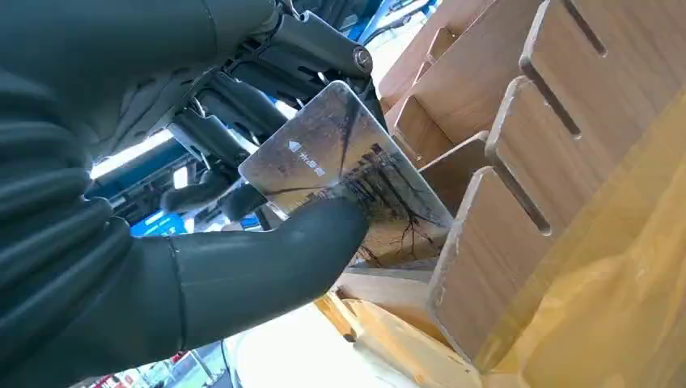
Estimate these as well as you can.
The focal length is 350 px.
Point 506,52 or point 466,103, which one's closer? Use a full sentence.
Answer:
Checking point 466,103 against point 506,52, the one with less depth is point 506,52.
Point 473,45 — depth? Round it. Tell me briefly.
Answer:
Point 473,45 has a depth from the camera of 17 cm.
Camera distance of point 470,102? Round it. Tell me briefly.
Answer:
The camera's distance to point 470,102 comes out to 19 cm.
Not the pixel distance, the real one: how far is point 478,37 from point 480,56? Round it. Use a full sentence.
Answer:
Measured point to point, point 478,37 and point 480,56 are 1 cm apart.
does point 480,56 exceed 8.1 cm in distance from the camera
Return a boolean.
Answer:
True
